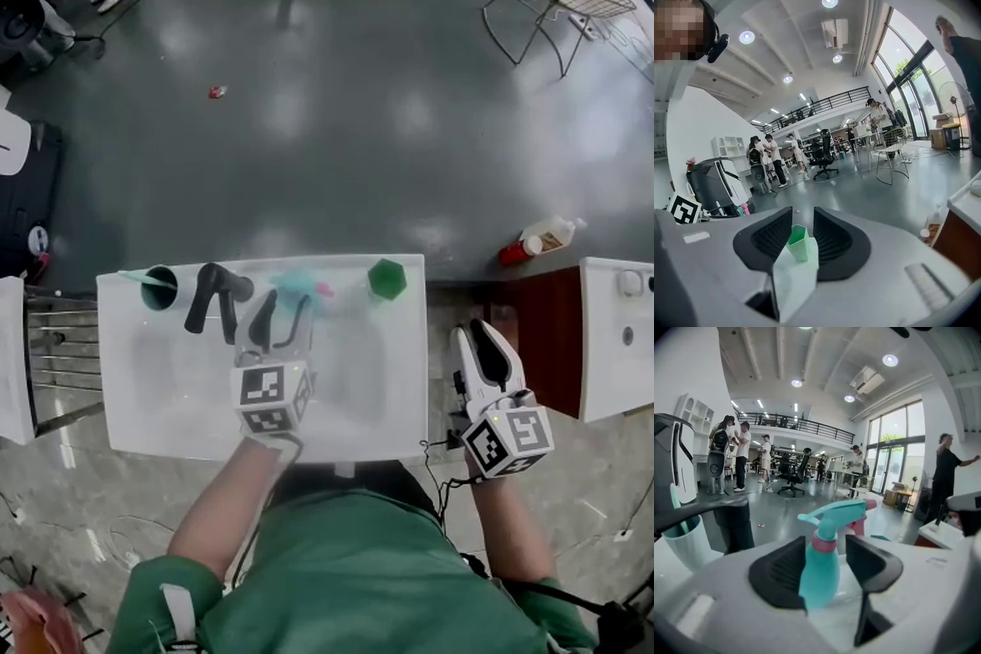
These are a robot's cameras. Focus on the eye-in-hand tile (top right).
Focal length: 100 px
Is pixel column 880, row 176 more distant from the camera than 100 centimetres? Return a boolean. true
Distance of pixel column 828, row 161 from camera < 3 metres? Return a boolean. true
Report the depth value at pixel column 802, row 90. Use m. roughly 5.168 metres
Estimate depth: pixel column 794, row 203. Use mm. roughly 1466 millimetres
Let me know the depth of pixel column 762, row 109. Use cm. roughly 571.4 centimetres
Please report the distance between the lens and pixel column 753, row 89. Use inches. roughly 168.4 inches
